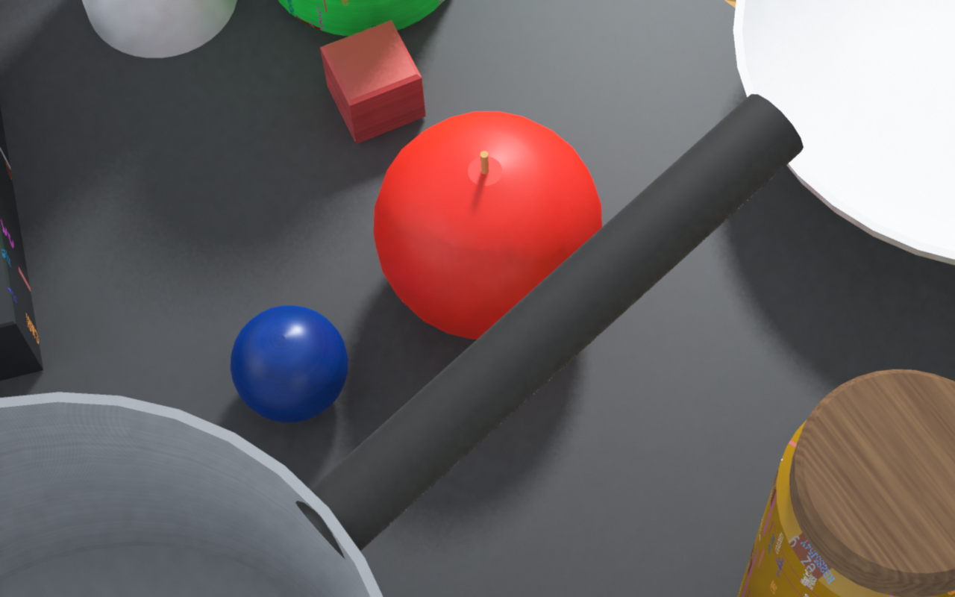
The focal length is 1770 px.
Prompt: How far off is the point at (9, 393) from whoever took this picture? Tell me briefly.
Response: Somewhere near 62.2 centimeters.

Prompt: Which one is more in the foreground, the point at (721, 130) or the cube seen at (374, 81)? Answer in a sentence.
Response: The point at (721, 130) is nearer the lens.

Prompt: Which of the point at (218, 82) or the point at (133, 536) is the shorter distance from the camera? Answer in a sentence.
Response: The point at (133, 536) is closer.

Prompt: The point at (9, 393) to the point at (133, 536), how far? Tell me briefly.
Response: About 7.8 centimeters.

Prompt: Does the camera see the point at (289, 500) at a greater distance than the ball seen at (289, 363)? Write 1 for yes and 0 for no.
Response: 0

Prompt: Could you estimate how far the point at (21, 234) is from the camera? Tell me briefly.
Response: About 65.0 centimeters from the camera.

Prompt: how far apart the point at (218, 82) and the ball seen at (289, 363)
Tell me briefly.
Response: Looks like 14.8 centimeters.

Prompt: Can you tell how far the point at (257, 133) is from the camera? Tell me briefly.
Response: Looks like 66.8 centimeters.

